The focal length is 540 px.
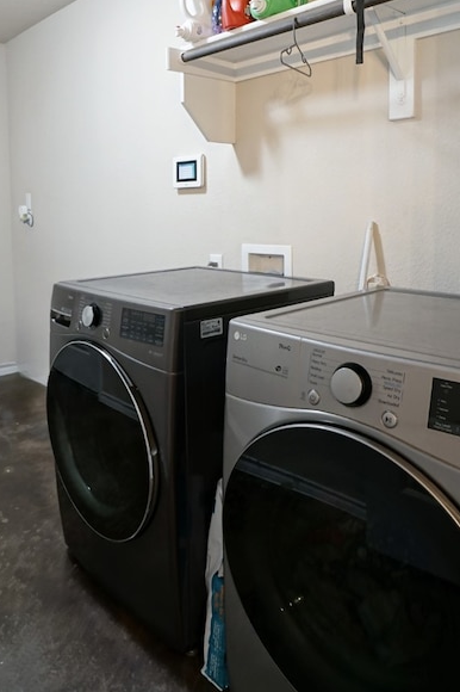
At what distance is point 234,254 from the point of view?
225 centimetres

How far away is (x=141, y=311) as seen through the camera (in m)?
1.40

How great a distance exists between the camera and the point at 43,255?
3.47 metres

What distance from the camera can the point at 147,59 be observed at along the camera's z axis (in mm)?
2415

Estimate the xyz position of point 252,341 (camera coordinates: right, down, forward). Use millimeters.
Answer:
(42, -14, 1149)

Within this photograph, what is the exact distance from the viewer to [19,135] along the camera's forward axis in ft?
11.3

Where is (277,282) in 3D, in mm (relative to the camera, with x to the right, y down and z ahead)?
(147, -211, 1758)

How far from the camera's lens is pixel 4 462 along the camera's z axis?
106 inches

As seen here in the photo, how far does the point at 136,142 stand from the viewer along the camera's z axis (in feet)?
8.44

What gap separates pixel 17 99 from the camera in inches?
134

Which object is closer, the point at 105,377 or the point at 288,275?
the point at 105,377

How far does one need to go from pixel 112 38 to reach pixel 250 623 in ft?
8.56

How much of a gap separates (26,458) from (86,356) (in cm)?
142

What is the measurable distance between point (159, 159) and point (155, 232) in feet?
1.15

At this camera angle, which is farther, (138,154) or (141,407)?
(138,154)

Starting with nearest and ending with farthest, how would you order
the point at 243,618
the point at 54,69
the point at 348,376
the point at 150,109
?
the point at 348,376
the point at 243,618
the point at 150,109
the point at 54,69

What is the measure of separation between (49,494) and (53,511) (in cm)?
14

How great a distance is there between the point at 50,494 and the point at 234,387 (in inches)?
61.3

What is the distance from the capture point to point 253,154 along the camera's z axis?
209 cm

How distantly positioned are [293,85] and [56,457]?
1.55 m

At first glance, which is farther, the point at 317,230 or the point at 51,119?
the point at 51,119

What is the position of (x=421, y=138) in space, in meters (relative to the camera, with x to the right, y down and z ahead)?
(0.58, -0.63, 1.64)

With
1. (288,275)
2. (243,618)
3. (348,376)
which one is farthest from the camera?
(288,275)
